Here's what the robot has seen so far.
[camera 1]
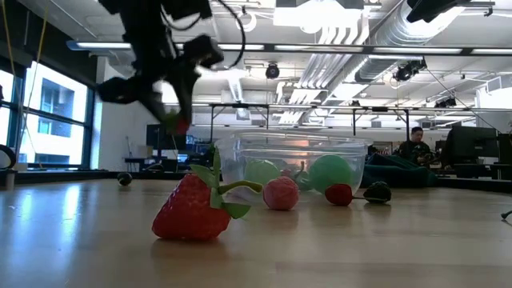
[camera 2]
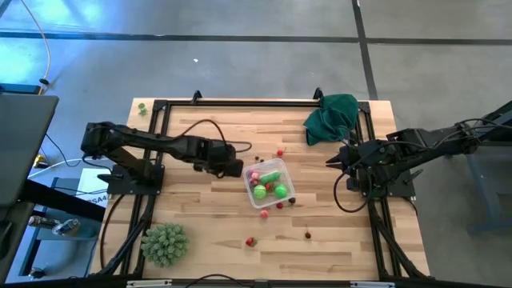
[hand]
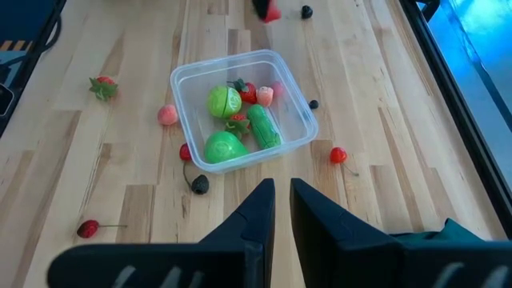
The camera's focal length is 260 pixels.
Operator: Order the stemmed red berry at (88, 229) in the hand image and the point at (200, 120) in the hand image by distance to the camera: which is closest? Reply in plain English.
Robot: Closer: the stemmed red berry at (88, 229) in the hand image
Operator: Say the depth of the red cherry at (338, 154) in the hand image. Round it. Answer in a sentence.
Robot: That's 39 centimeters.
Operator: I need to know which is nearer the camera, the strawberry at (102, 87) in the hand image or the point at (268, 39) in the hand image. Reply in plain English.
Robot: The strawberry at (102, 87) in the hand image, by the look of it.
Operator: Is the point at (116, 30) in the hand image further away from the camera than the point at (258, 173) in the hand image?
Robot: yes
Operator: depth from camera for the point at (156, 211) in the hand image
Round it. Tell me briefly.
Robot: Around 34 centimeters.
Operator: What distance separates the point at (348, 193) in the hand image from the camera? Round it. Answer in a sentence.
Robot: I'd say 38 centimeters.
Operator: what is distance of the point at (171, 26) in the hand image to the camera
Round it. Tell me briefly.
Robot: Around 49 centimeters.
